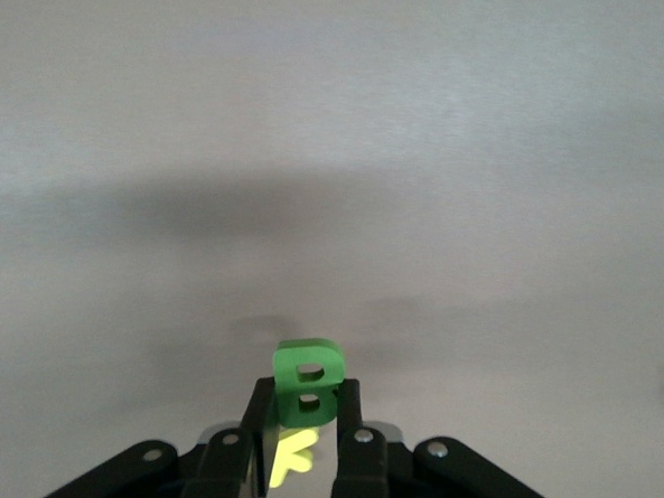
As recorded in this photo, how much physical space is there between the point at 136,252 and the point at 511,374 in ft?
0.607

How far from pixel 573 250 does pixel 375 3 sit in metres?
0.139

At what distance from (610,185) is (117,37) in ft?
0.727

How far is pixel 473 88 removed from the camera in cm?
18.2

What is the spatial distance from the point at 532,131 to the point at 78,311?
0.721 ft

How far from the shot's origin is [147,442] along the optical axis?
0.365 feet

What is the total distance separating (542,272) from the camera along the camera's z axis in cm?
19.9

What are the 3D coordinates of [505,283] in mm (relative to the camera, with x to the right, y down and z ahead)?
(80, 16, 199)

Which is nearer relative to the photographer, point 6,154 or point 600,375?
point 6,154

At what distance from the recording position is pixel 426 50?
0.179 meters

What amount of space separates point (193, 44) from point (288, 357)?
132 mm

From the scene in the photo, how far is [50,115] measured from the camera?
0.599 ft

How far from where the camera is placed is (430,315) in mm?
202

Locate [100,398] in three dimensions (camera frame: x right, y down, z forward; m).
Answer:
(-0.112, 0.072, 0.210)

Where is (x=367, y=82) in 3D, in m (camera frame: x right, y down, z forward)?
(0.015, -0.070, 0.181)

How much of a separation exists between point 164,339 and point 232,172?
3.34 inches

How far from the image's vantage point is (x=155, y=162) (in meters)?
0.187

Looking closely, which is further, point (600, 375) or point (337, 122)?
point (600, 375)

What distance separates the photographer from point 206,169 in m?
0.188

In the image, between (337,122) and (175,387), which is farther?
(175,387)

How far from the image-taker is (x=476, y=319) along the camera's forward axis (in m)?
0.203
